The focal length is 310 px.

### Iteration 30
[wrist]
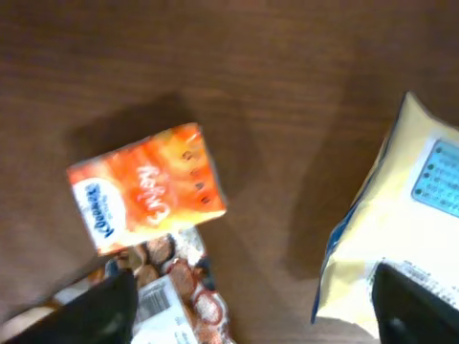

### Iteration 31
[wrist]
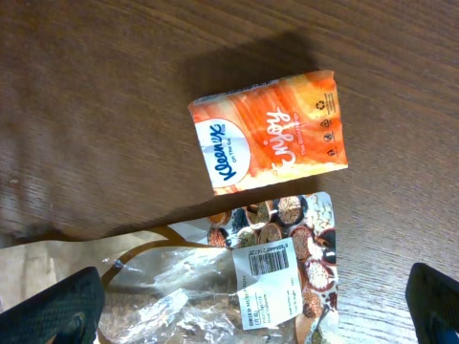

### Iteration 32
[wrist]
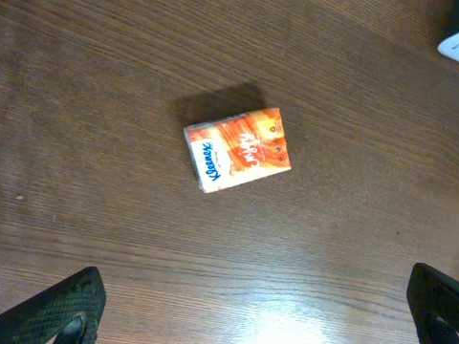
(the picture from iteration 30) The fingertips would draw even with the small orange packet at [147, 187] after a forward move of 7.2 cm.
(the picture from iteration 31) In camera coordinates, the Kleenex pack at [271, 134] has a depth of 15.8 cm.
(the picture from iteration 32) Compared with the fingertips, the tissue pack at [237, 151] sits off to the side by 1.5 cm left.
